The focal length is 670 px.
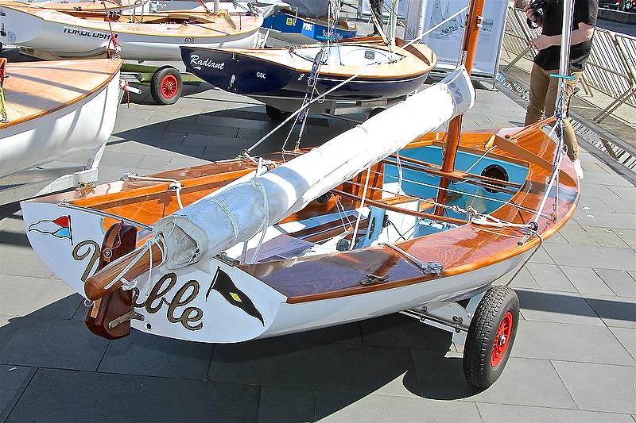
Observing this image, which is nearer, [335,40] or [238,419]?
[238,419]

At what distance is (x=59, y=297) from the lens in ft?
13.0

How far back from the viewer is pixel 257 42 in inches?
406

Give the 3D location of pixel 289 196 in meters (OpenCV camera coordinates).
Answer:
(-0.12, -0.06, 2.76)

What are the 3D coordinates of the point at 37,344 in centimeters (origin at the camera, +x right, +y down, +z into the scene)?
(-146, 70, 351)

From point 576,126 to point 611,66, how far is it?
1899 mm

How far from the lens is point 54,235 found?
119 inches

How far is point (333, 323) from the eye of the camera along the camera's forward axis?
300cm

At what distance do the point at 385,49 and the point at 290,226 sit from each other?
5037mm

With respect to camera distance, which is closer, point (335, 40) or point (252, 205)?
point (252, 205)

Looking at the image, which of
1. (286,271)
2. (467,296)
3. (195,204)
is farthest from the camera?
(467,296)

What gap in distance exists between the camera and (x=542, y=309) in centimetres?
446

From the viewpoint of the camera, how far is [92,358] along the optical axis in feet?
11.4

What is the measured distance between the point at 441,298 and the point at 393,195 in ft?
5.20

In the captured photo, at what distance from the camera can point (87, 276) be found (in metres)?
2.99

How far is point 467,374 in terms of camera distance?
134 inches

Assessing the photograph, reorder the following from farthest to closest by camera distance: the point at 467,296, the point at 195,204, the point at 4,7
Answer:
1. the point at 4,7
2. the point at 467,296
3. the point at 195,204

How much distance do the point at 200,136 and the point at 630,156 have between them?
5289 millimetres

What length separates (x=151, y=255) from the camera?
7.57 feet

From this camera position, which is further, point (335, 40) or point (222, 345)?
point (335, 40)

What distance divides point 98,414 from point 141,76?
19.4 ft

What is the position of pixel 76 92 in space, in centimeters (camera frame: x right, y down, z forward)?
(-172, -85, 478)

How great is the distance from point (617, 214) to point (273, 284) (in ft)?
15.3
